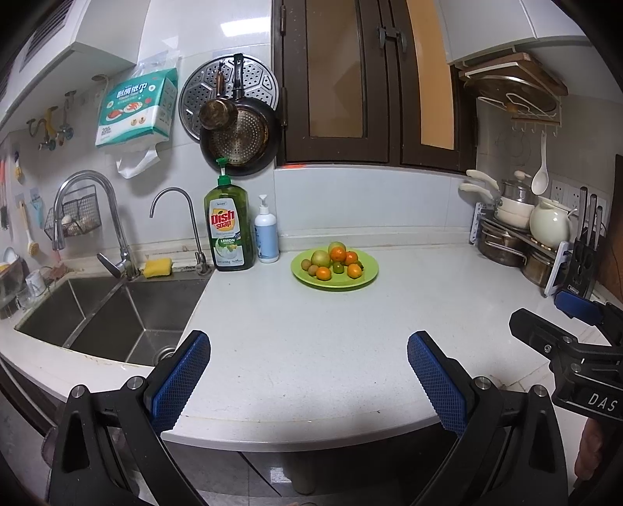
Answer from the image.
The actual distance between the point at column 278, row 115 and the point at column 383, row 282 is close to 22 in.
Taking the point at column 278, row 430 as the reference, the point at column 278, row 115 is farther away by 14 in.
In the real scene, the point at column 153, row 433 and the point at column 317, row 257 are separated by 22 in, point to point.
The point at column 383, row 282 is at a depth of 22 in.
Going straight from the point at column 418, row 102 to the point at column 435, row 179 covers 11 in.
